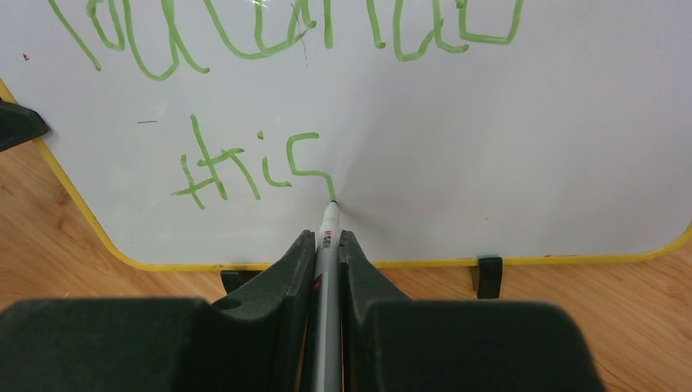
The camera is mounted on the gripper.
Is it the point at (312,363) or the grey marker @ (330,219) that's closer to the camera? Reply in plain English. Looks like the point at (312,363).
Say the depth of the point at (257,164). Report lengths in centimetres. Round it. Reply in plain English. It's about 18cm away.
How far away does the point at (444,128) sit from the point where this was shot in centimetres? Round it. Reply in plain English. It's 16cm away.
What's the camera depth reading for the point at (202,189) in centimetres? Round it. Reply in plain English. Looks like 20cm.
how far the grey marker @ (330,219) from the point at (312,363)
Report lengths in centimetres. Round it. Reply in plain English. Around 9cm.
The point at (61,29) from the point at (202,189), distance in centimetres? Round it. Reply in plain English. Close to 9cm.
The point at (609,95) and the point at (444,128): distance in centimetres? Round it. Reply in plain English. Somewhere around 7cm.
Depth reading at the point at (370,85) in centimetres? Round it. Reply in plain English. It's 15cm away.
